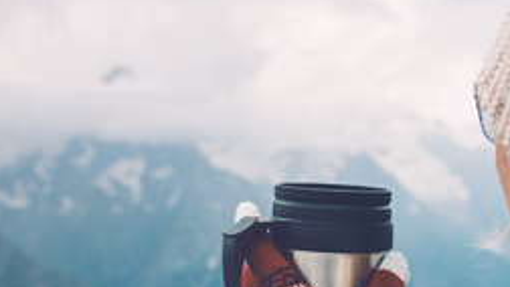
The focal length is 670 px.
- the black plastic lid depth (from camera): 0.446 metres
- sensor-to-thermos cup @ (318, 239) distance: 0.450 metres
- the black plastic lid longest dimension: 0.081 metres
